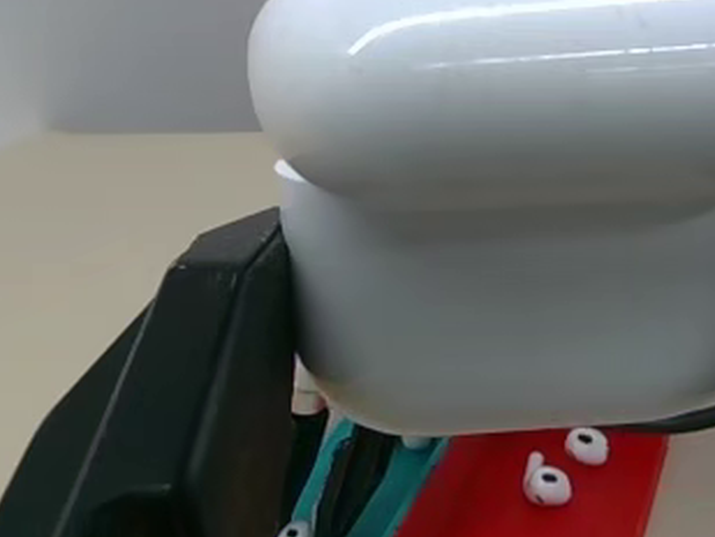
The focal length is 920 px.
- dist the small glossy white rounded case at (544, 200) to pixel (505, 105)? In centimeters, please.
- The estimated distance from pixel (505, 105) to the small glossy white rounded case at (544, 200) is 1.2 centimeters.
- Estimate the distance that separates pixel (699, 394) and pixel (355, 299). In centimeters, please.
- Going straight from pixel (699, 394) to pixel (355, 299) covers 3.7 centimeters.
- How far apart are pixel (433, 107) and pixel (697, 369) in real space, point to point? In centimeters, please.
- The vector from pixel (433, 107) to pixel (697, 369) has a length of 4.1 centimeters.
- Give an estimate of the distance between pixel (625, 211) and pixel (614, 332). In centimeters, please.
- The distance from pixel (625, 211) to pixel (614, 332) is 1.3 centimeters.
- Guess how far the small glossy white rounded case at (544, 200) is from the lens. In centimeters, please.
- From the lens, the small glossy white rounded case at (544, 200) is about 7.9 centimeters away.
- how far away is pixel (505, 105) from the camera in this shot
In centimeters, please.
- The camera sees pixel (505, 105) at a depth of 7.1 centimeters.
